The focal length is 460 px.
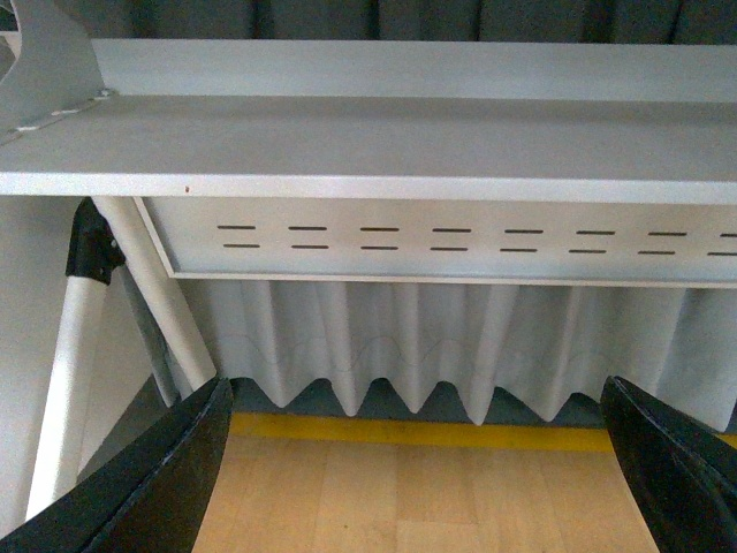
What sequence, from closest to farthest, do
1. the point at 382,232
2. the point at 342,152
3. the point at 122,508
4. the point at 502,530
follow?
the point at 122,508 → the point at 342,152 → the point at 382,232 → the point at 502,530

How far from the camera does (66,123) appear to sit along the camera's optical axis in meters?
0.460

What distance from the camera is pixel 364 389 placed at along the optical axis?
78.3 centimetres

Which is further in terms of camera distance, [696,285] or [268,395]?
[268,395]

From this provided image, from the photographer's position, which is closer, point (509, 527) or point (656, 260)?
point (656, 260)

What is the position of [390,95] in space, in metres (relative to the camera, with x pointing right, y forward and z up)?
(0.023, 0.471, 0.193)

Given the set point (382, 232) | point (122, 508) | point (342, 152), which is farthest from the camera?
point (382, 232)

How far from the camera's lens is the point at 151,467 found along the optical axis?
0.232 ft

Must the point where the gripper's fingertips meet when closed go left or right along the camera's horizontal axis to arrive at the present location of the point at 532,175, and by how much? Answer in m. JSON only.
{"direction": "right", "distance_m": 0.127}

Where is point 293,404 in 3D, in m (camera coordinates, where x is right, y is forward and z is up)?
(-0.138, 0.848, -0.225)

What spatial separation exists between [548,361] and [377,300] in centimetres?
29.1

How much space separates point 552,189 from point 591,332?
0.423 meters

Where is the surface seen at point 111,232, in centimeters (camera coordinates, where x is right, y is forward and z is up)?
(-30.6, 54.4, 6.1)

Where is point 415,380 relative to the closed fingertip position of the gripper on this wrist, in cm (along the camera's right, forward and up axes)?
(6.8, 64.8, -13.7)

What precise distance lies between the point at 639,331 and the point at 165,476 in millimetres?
732

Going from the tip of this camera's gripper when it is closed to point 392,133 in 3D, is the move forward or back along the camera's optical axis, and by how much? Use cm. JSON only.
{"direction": "forward", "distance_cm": 35.9}

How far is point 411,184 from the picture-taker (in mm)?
388

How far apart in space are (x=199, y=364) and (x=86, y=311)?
0.656 feet

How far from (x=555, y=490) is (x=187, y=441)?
80.5cm

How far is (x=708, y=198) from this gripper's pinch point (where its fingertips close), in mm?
398

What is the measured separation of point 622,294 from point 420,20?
18.54 inches

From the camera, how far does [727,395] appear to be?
0.666 metres

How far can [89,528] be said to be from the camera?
0.060 meters

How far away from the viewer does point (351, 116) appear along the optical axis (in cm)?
48.5

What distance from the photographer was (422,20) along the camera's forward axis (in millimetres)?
533

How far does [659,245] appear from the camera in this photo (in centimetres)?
56.4
